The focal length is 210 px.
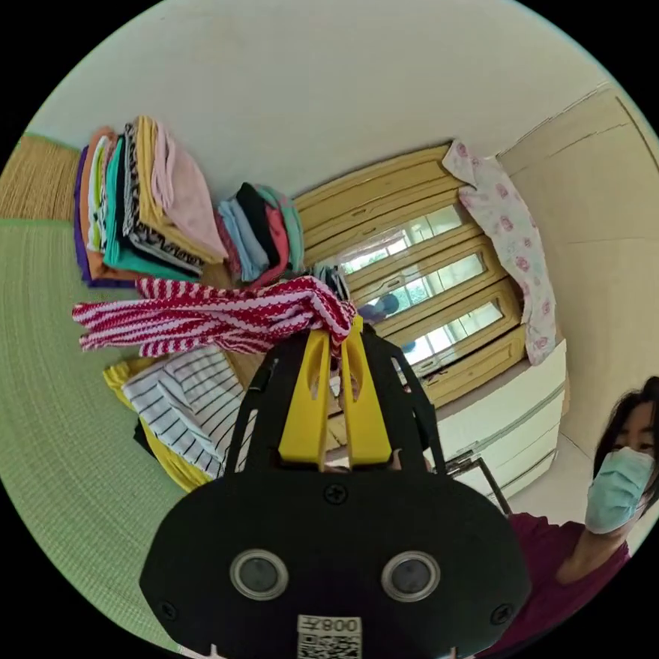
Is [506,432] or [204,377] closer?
[204,377]

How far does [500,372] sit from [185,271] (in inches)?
89.70

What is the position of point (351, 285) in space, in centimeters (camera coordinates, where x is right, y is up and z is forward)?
(15.2, 30.8, 145.0)

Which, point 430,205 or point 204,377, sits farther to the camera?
point 430,205

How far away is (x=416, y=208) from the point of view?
4.233 ft

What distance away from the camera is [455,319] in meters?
1.46

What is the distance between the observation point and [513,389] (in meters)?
1.46

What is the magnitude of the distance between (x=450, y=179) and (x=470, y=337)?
1.24 metres

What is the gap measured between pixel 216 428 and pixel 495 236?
1.94 meters

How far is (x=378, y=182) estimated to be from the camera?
1.27 metres

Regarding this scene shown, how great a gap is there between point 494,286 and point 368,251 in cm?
107.1

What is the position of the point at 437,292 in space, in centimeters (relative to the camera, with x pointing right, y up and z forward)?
(80.4, 27.8, 144.7)

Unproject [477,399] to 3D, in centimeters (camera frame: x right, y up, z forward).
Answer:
(129.1, -60.6, 150.8)

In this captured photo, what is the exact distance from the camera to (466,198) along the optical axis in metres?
1.21

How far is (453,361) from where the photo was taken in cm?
148.0

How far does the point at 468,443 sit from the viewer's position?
1.60m

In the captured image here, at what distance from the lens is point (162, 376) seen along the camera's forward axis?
0.33m

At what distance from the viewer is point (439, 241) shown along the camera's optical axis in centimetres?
134.7

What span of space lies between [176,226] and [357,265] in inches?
49.03

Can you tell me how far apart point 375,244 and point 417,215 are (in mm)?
385
